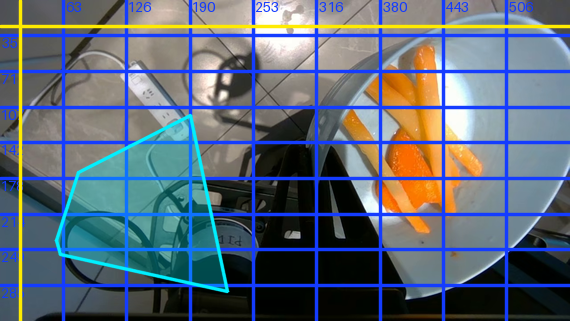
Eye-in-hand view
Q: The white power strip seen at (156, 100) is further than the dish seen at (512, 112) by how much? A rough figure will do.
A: 24 in
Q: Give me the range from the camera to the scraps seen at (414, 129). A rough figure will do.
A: 5 in
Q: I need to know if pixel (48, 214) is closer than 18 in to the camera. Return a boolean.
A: false
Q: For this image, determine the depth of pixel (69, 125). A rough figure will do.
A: 29 in
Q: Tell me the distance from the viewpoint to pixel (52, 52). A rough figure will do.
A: 21 in
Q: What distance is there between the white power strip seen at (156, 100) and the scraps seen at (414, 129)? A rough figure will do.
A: 28 in
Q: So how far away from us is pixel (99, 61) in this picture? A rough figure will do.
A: 27 in
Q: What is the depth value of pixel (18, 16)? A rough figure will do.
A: 15 in
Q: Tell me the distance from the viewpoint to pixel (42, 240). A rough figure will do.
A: 27 in
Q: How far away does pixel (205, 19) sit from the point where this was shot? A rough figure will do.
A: 27 in
